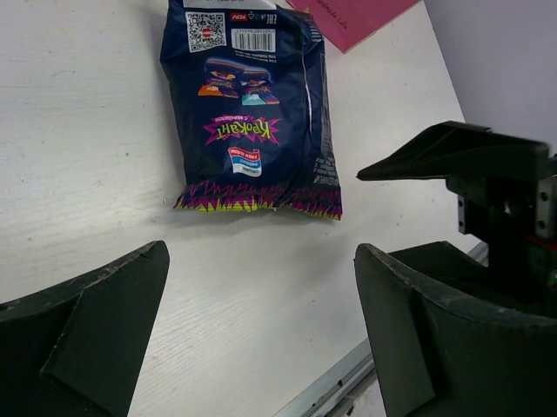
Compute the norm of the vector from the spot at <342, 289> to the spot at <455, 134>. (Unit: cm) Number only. 19.6
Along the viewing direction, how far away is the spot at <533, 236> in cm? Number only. 22.5
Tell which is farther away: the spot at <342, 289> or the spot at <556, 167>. spot at <342, 289>
